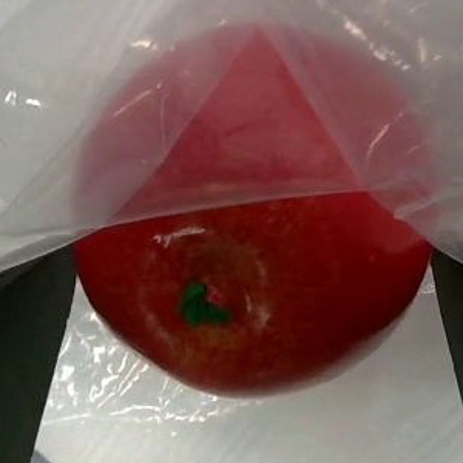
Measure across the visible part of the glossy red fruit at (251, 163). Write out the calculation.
Actual span ≈ 8.7 cm
Edge pixels: (251, 25), (251, 394)
Apparent span = 394 - 25 = 369 px
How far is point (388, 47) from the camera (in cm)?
16.1
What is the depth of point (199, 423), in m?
0.196
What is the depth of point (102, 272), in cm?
12.2
